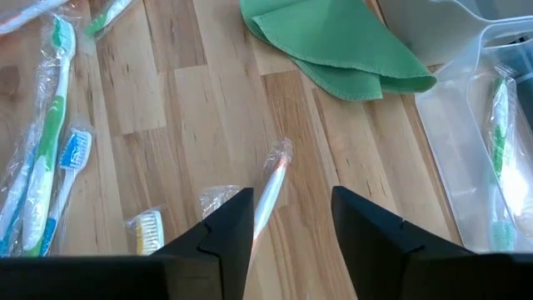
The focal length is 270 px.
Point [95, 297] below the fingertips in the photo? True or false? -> True
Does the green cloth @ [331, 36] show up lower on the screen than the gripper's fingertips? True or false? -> False
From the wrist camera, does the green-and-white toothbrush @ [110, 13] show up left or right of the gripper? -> Left
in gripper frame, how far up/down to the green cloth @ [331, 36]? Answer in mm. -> Up by 67mm
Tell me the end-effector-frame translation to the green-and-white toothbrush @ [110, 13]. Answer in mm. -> Left by 150mm, then up by 85mm, then forward by 159mm
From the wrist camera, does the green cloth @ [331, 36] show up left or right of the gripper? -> Right
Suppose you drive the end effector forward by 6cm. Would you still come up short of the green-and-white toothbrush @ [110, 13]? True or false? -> True
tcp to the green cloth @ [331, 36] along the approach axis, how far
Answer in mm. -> About 181mm
